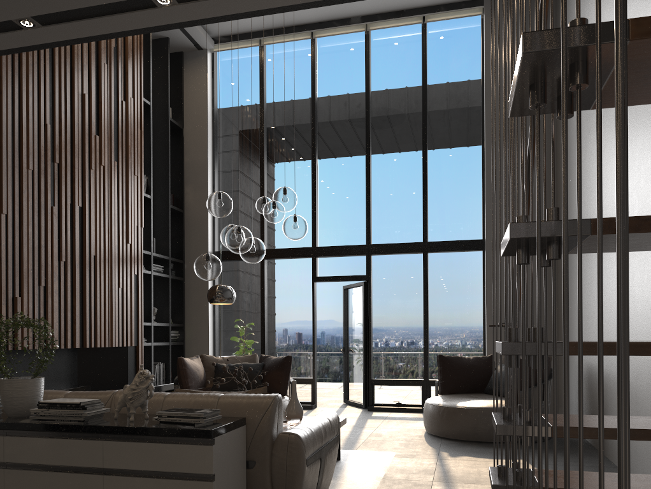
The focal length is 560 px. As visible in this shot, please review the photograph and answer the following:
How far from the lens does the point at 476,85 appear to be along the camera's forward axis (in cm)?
870

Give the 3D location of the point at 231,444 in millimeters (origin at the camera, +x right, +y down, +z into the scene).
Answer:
(-463, 976, 2624)

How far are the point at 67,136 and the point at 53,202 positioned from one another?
79cm

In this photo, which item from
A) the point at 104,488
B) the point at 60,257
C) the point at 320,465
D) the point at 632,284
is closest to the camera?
the point at 104,488

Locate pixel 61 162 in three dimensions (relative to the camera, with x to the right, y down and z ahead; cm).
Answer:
(-286, -87, 627)

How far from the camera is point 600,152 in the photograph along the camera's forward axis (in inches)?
28.6

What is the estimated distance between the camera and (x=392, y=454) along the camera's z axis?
497 cm

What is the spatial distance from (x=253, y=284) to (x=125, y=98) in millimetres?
3223

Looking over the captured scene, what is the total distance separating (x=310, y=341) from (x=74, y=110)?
4.48 meters

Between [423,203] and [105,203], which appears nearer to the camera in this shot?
[105,203]

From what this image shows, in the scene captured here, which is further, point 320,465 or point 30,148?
point 30,148

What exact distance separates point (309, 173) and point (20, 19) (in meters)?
6.36

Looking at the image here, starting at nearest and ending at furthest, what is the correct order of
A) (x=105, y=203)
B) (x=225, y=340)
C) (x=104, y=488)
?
(x=104, y=488)
(x=105, y=203)
(x=225, y=340)

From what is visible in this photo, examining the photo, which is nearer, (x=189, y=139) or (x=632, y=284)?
(x=632, y=284)

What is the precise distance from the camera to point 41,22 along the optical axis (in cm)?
292

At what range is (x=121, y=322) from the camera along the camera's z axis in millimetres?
7072

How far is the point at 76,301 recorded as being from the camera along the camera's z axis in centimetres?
623

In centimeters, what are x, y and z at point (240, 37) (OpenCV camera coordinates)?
(-136, -325, 955)

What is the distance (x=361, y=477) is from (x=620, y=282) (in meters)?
4.10

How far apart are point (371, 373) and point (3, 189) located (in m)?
5.32

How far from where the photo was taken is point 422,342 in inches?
326

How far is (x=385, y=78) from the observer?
9.06 m

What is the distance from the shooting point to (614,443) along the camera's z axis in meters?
4.63
